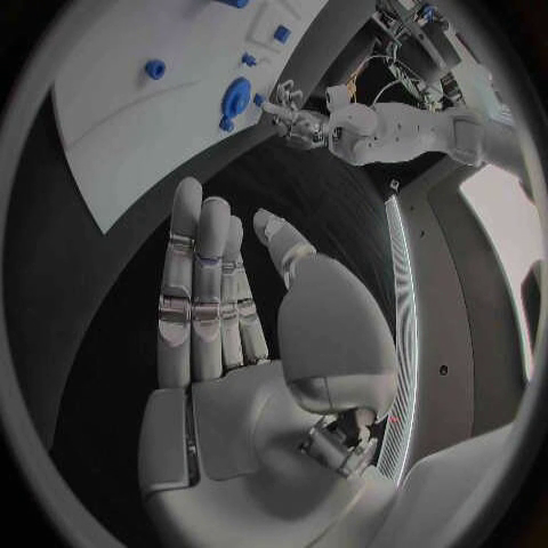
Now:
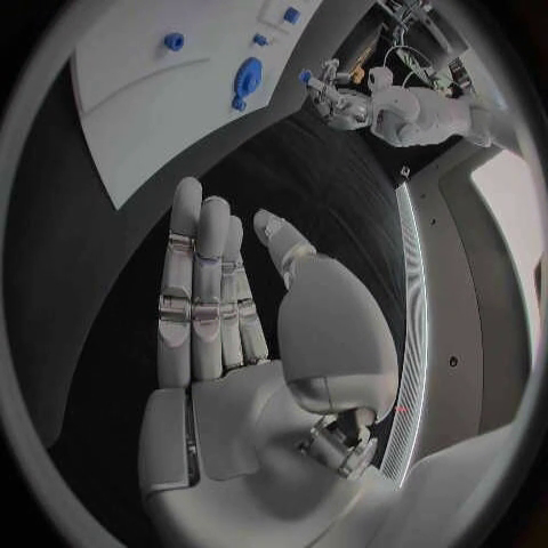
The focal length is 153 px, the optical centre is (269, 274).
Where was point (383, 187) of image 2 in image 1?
[372, 201]
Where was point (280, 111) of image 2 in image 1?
[268, 130]
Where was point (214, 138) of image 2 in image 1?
[202, 158]
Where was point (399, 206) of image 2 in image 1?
[388, 218]
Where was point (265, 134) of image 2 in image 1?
[256, 149]
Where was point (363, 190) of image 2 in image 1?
[353, 204]
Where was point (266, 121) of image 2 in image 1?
[256, 139]
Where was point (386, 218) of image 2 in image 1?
[375, 231]
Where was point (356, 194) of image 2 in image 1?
[346, 208]
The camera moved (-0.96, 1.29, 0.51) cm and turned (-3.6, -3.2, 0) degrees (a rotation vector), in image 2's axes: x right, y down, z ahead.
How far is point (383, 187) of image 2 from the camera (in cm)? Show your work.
Match in image 1: (372, 201)
Lens distortion: too large to triangulate
Estimated depth ≈ 144.9 cm
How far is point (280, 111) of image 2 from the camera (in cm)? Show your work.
Match in image 1: (268, 130)
Lens distortion: too large to triangulate
Estimated depth ≈ 41.1 cm
